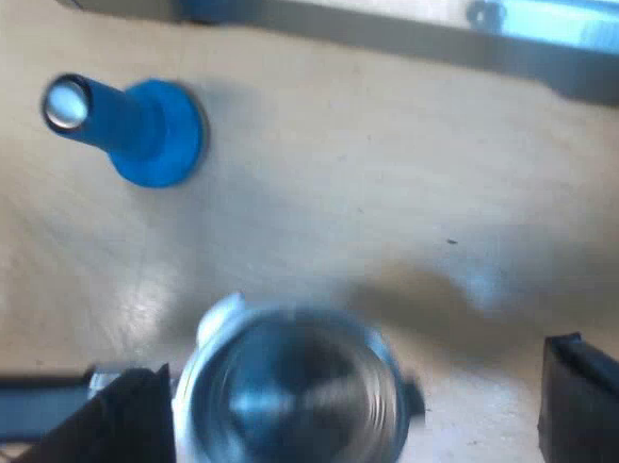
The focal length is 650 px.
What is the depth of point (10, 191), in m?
0.346
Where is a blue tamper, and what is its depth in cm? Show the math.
Location: (146, 125)
Edges: (48, 126), (203, 136)
Apparent size = √((203 − 48)² + (136 − 126)²) = 155 px
Actual size ≈ 6.9 cm
Depth = focal length × actual size ÷ apparent size = 650 × 6.9 ÷ 155 = 28.9 cm
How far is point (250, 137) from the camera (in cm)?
30.7
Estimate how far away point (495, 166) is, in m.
0.275
